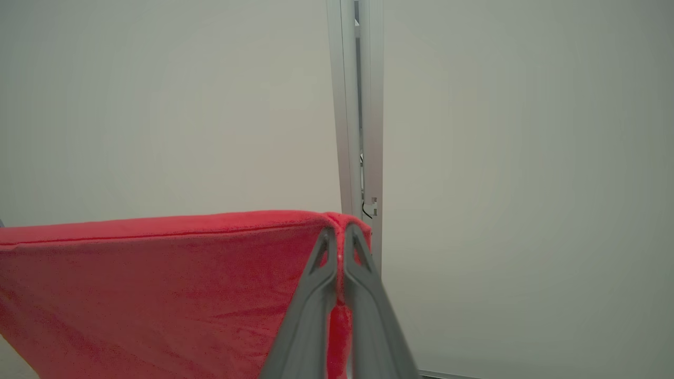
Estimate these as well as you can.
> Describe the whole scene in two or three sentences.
A grey two-fingered gripper is pinching a piece of red fabric, which stretches off to the left side of the view. Behind it is a plain, pale surface split by upright metal strips with a narrow gap between them. A small dark wire shows in the gap.
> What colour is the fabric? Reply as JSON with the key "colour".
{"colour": "red"}
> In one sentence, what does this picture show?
A robot-style gripper holds a piece of cloth by its edge in front of a plain, pale background with metal strips.
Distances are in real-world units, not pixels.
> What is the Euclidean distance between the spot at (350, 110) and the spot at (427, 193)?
14.8 cm
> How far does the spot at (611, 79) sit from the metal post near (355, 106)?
28.2 cm
